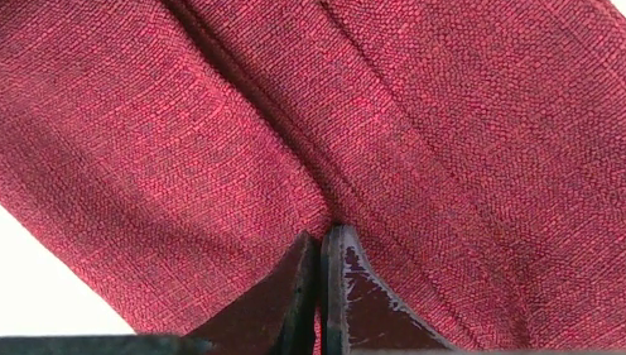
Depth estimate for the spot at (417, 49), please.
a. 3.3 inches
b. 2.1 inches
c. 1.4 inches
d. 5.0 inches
d
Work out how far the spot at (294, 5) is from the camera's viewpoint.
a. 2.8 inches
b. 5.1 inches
b
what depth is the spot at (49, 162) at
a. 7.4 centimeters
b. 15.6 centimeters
b
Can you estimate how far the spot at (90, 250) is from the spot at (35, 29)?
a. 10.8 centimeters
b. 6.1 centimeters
b
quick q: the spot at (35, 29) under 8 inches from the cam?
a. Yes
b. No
a
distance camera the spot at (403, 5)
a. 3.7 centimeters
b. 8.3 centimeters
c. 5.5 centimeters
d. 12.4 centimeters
d
